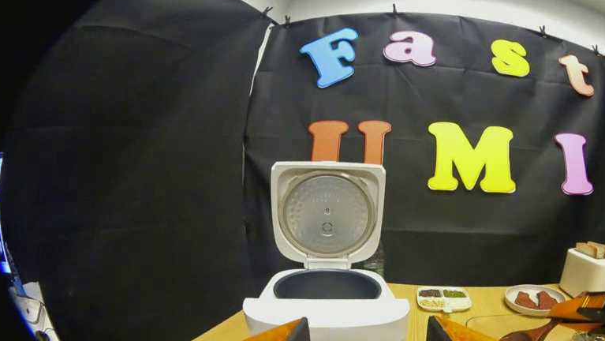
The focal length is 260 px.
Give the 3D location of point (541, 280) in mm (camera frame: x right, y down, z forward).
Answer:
(843, 432, 515)

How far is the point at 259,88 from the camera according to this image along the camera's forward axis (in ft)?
3.55

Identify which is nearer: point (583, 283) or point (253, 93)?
point (583, 283)

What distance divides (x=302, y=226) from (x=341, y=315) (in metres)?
0.27

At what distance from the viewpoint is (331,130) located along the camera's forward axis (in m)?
0.95

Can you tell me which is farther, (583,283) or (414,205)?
(414,205)

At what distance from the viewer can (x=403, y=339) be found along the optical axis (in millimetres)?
221

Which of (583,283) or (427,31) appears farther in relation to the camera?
(427,31)

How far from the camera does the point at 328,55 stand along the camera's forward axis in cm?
102.7

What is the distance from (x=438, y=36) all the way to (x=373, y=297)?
115.3cm

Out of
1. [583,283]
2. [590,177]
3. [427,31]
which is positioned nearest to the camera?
[583,283]

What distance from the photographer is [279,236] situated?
488 mm

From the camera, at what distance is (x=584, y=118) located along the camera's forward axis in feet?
1.65

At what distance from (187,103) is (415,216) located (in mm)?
926

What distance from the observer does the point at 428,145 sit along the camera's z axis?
2.651 ft

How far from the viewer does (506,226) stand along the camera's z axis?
0.63m

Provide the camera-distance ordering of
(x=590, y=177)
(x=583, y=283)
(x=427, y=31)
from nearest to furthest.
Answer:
(x=583, y=283) → (x=590, y=177) → (x=427, y=31)

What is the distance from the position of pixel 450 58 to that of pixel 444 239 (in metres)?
0.83

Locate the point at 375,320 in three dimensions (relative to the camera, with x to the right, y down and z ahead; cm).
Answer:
(6.8, 17.9, 21.4)

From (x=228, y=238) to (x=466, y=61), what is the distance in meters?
1.23

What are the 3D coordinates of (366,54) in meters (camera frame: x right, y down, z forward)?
(0.227, -0.577, 0.968)

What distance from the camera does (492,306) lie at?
404mm

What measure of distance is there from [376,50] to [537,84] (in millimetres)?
711
